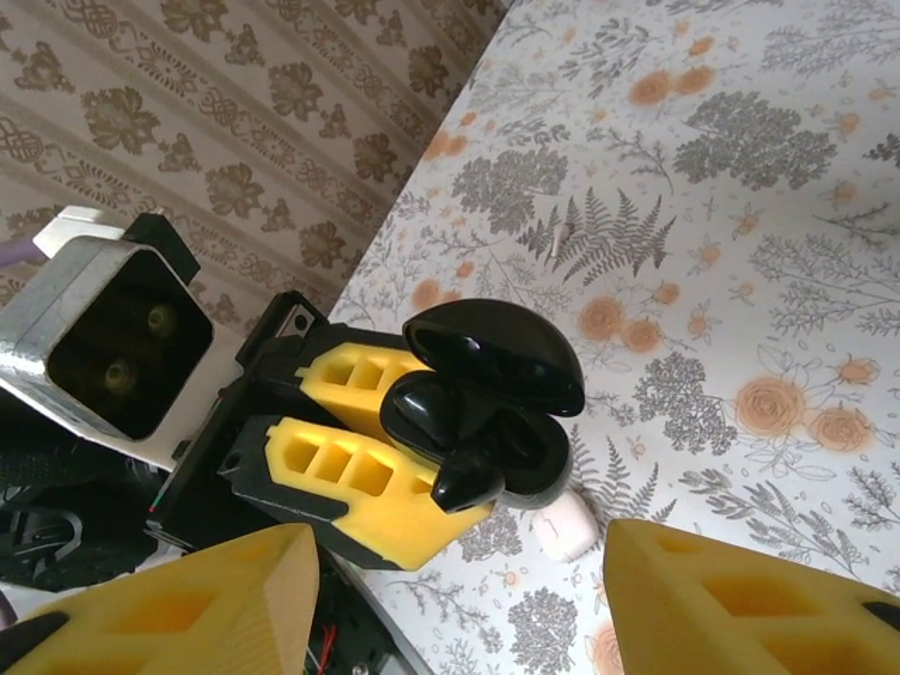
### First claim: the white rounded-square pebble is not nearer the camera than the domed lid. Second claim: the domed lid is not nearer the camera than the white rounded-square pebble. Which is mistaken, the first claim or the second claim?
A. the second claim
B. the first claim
A. the second claim

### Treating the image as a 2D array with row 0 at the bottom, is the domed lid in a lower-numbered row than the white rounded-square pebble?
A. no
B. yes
A. no

